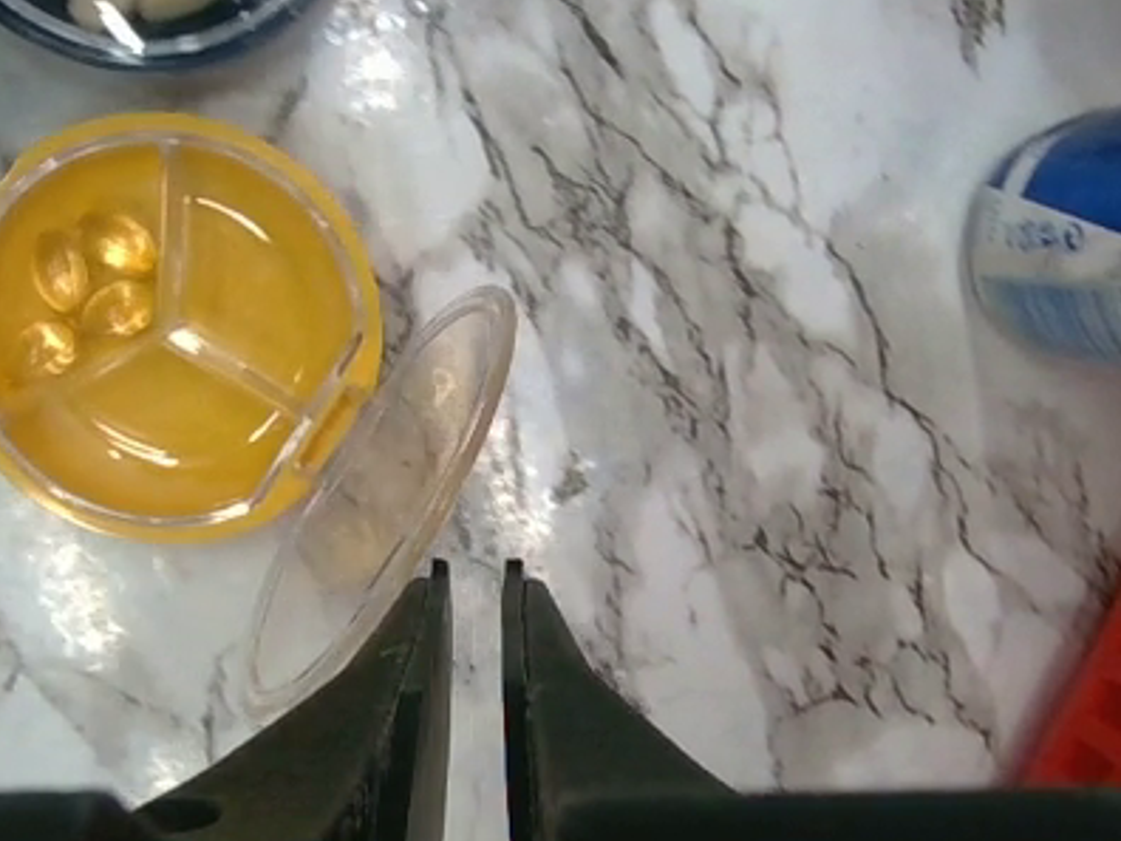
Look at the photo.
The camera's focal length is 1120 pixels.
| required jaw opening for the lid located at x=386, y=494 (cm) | 2.5 |
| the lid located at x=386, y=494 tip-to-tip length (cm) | 9.7 |
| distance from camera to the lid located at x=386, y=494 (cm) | 21.9 |
